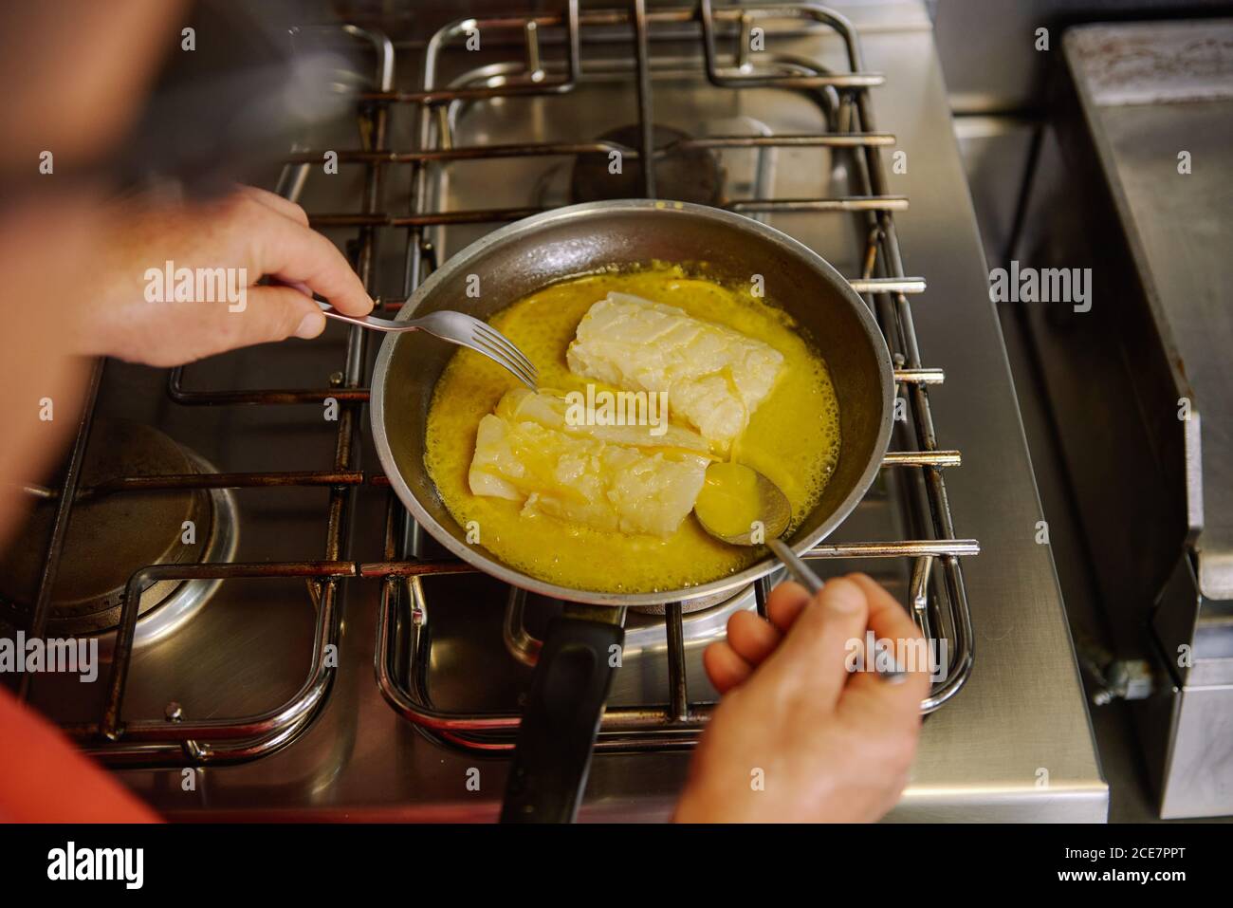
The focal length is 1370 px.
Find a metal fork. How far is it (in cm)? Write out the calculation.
Pixel: (452, 335)
Edges: (320, 300), (534, 364)
Size in pixels = √((534 - 320)² + (364 - 300)²) = 223 px
Actual size ≈ 11.2 cm
Depth = focal length · actual size / size in pixels = 1370 · 11.2 / 223 = 68.8 cm
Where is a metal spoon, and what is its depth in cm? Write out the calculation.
Pixel: (771, 538)
Edges: (724, 464), (894, 681)
Size in pixels = √((894 - 724)² + (681 - 464)²) = 276 px
Actual size ≈ 13.0 cm
Depth = focal length · actual size / size in pixels = 1370 · 13.0 / 276 = 64.5 cm
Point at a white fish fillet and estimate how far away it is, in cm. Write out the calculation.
Pixel: (586, 468)
Edges: (475, 443), (699, 490)
Size in pixels = √((699 - 475)² + (490 - 443)²) = 229 px
Actual size ≈ 11.2 cm
Depth = focal length · actual size / size in pixels = 1370 · 11.2 / 229 = 67.0 cm
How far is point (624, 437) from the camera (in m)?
0.689
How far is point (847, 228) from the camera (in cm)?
81.8
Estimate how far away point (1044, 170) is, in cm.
92.9
